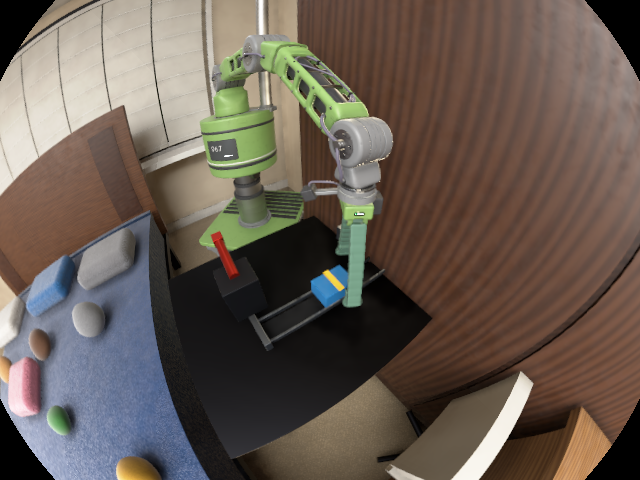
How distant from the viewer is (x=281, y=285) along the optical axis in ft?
1.923

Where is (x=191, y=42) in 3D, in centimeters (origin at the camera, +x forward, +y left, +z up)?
(98.9, 104.5, 160.6)

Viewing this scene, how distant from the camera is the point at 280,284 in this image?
589mm

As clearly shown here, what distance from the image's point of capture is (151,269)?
842 millimetres

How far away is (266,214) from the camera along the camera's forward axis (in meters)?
1.167

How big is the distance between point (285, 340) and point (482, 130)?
57.5 cm

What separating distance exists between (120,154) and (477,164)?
1.682m

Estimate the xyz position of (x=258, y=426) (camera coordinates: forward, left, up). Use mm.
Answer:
(308, 125, -378)

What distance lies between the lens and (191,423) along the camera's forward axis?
42.0 cm

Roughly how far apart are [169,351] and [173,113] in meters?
1.770

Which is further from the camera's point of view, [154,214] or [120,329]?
[154,214]

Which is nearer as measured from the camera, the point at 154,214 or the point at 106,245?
the point at 106,245

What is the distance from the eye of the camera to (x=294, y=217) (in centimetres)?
119.3

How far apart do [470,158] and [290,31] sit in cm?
201.4

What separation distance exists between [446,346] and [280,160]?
232.2cm

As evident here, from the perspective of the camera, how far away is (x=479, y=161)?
0.268 metres

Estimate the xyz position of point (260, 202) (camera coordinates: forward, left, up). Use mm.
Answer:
(1079, 309, 195)

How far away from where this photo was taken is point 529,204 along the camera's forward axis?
0.710 ft

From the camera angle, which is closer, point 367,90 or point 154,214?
point 367,90

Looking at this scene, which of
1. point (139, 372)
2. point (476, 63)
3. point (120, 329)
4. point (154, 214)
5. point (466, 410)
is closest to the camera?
point (476, 63)

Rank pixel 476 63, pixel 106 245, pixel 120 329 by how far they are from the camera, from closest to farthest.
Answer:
pixel 476 63 < pixel 120 329 < pixel 106 245

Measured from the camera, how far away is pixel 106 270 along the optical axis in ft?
2.231

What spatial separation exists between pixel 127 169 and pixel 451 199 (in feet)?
5.473
